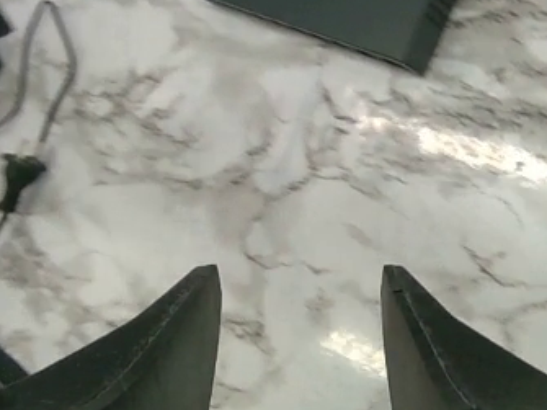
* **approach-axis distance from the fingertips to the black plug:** 23 centimetres
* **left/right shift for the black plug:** Left: 20 centimetres
